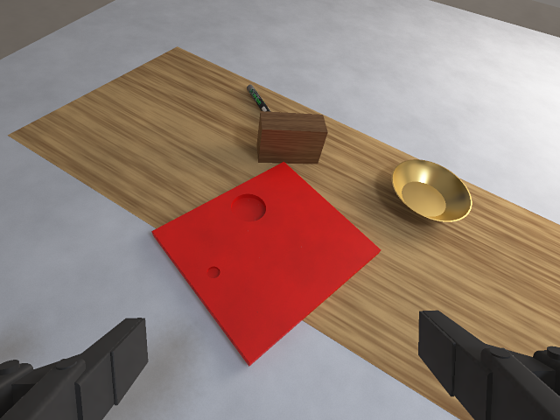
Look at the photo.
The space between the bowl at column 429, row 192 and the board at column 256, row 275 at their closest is 60mm.
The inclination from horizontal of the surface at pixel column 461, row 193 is 47 deg.
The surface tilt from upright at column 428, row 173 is 48 deg.
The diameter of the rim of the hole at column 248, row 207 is 37mm.
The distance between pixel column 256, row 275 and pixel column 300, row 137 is 169mm.
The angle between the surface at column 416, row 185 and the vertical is 89 deg.
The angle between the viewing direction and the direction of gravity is 38 deg.
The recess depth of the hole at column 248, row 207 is 6mm.
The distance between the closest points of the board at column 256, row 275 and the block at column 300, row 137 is 5mm.
